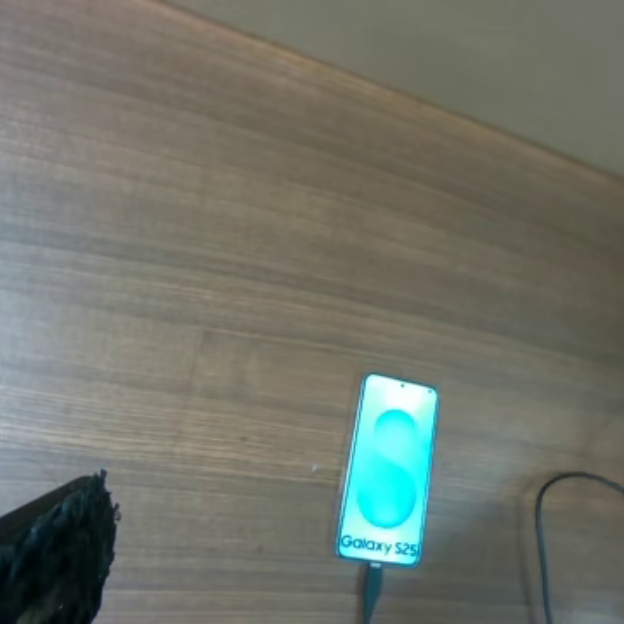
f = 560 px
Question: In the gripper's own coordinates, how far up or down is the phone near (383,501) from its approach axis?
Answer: 263 mm down

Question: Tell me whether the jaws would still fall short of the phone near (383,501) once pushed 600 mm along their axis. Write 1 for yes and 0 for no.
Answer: 0

